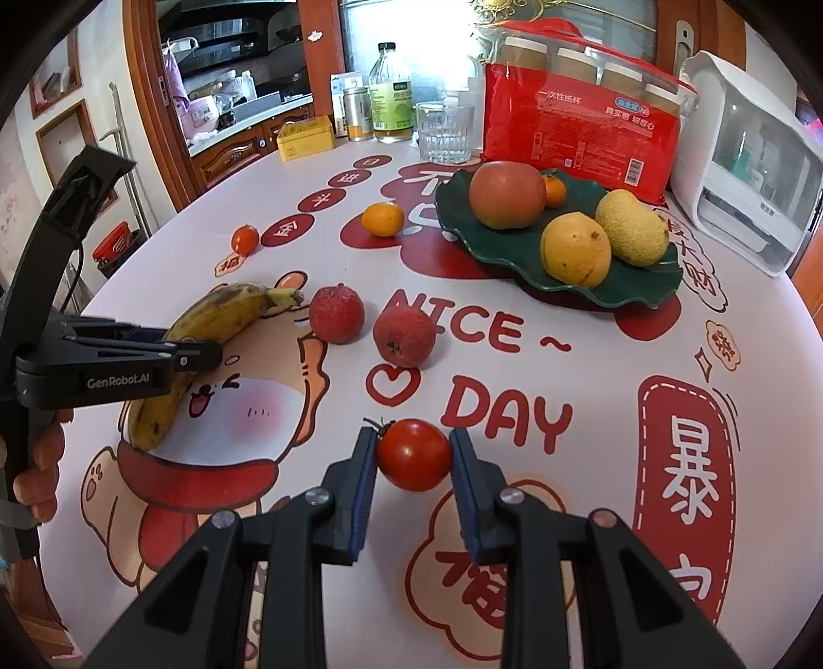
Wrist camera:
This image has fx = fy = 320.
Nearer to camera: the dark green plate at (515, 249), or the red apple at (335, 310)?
red apple
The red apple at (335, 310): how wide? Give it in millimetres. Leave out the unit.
33
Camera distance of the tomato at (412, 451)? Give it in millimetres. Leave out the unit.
105
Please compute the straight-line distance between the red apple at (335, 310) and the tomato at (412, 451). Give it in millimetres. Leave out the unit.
101
